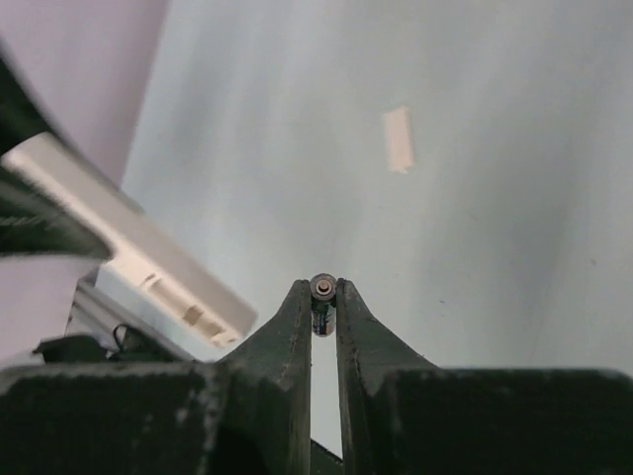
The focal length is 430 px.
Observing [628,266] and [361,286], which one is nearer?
[628,266]

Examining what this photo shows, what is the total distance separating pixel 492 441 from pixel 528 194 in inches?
13.20

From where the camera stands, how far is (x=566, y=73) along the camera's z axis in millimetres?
322

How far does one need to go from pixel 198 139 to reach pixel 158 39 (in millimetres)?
309

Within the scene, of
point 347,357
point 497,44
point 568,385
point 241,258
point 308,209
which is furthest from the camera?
point 241,258

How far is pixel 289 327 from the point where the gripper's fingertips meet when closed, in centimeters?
5.1

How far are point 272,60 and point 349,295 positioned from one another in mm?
483

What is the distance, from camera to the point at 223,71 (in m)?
0.604

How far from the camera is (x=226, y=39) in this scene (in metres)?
0.610

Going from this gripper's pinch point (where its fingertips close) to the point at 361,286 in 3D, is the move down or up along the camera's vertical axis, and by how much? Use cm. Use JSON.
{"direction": "down", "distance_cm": 2.9}

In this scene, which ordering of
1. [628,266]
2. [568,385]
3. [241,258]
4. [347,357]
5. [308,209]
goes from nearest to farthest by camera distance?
[568,385], [347,357], [628,266], [308,209], [241,258]

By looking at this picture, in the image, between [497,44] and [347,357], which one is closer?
[347,357]

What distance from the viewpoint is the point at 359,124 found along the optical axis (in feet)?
1.439

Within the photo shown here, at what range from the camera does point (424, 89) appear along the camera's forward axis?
39.7 centimetres

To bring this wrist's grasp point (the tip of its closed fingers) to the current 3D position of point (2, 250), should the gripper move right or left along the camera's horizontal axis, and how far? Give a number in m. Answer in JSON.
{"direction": "left", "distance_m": 0.173}

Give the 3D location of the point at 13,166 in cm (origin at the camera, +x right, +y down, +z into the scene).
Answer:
(-14.7, -3.4, 20.8)

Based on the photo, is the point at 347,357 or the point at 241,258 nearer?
the point at 347,357

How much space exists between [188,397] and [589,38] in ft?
1.286

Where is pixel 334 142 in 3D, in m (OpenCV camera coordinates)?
(0.020, -0.102, 0.455)

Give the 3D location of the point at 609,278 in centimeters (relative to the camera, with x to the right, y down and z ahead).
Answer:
(20.1, 2.8, 28.4)

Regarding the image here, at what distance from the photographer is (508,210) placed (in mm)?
333

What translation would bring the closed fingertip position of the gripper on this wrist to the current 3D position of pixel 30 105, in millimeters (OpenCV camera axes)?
(-154, -88, 77)

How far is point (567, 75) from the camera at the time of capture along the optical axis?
1.053 ft

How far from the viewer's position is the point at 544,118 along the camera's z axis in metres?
0.327

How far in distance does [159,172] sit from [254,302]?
302 millimetres

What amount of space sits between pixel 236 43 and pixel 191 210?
242mm

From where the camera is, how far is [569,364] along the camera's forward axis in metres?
0.292
